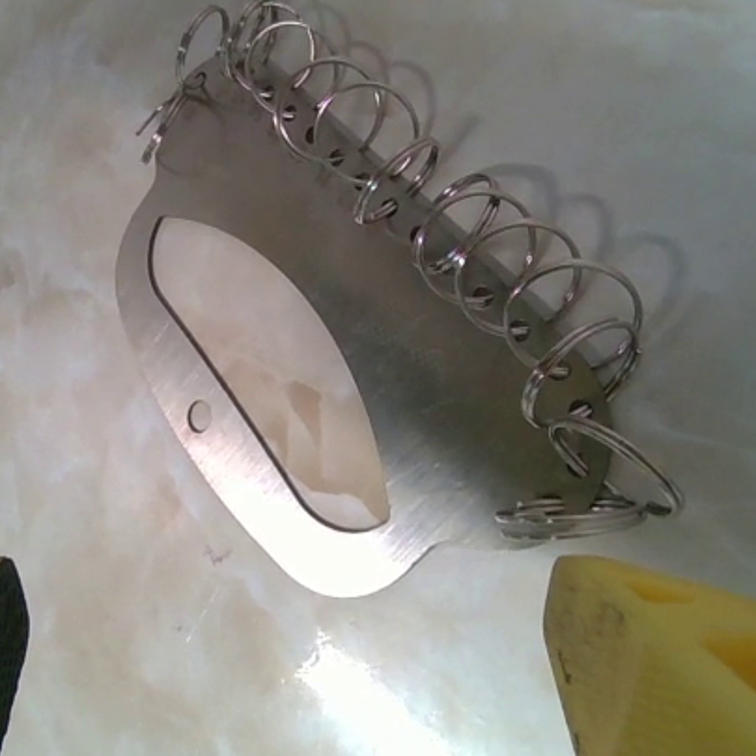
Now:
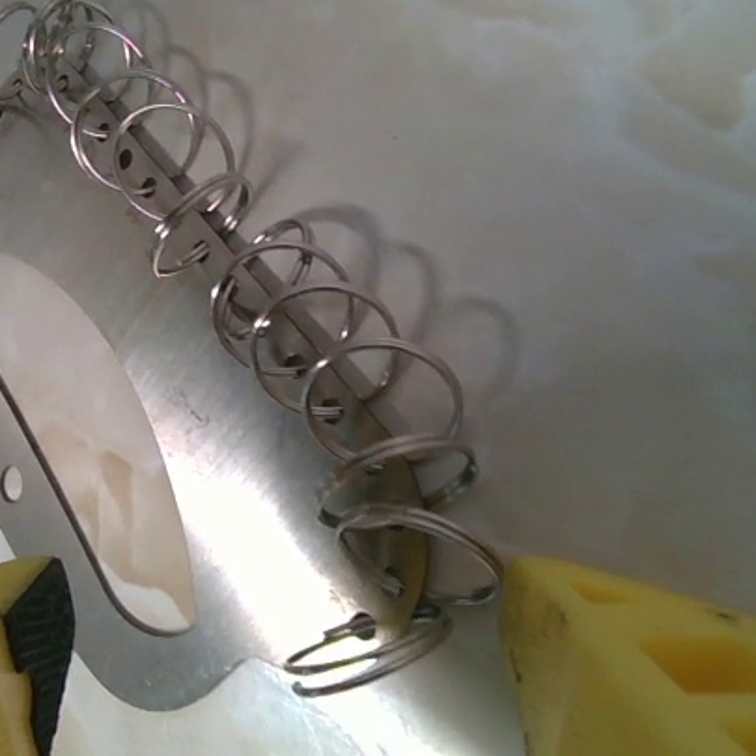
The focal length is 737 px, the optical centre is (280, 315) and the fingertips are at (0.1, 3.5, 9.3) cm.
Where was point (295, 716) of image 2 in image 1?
[484, 588]
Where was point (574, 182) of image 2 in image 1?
[733, 138]
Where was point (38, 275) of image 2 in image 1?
[224, 236]
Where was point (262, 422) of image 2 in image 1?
[451, 346]
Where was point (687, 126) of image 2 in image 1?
out of view
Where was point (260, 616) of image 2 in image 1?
[450, 508]
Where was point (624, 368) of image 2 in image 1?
out of view
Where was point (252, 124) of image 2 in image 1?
[433, 102]
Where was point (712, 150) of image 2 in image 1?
out of view
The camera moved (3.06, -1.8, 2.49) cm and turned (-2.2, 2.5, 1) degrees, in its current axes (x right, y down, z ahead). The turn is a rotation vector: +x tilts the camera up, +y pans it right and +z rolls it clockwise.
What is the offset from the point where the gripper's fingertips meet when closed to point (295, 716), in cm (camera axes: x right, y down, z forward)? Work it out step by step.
Match in image 1: (484, 588)
Lens distortion: small
Corrected for the turn = (484, 588) rotated by (2.2, -2.5, -1) degrees = (452, 550)
Shift in y = 550 - 716 = -166 px
Pixels from centre = 550 - 315 = 235 px
Depth = (focal length × move down - pixels from centre × move ahead) / shift = (737 × (-1.8) - 235 × 2.49) / (-166) = (-1326.6 - 585.15) / (-166) = -1911.75 / (-166) = 11.5 cm
Right of the camera = (x - centre x) × depth / focal length = (295 - 280) × 11.5 / 737 = 0.2 cm
Down from the camera = (y - centre y) × depth / focal length = (716 - 315) × 11.5 / 737 = 6.3 cm
From the fingertips = (right, down, depth) - fingertips = (0.2, 6.3, 11.5) - (0.1, 3.5, 9.3) = (0.1, 2.8, 2.2) cm
Is that point where the fingertips would close? no
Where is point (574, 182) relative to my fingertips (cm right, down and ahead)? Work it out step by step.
Match in image 1: (733, 138)
Lens distortion: small
Corrected for the turn = (733, 138) rotated by (2.2, -2.5, -1) degrees = (691, 105)
Shift in x = 691 - 574 = 117 px
Pixels from centre = 691 - 280 = 411 px
Depth = (focal length × move right - pixels from centre × move ahead) / shift = (737 × 3.06 - 411 × 2.49) / 117 = (2255.22 - 1023.39) / 117 = 1231.83 / 117 = 10.5 cm
Right of the camera = (x - centre x) × depth / focal length = (574 - 280) × 10.5 / 737 = 4.2 cm
Down from the camera = (y - centre y) × depth / focal length = (182 - 315) × 10.5 / 737 = -1.9 cm
From the fingertips = (right, down, depth) - fingertips = (4.2, -1.9, 10.5) - (0.1, 3.5, 9.3) = (4.1, -5.4, 1.2) cm
Is that point where the fingertips would close? no
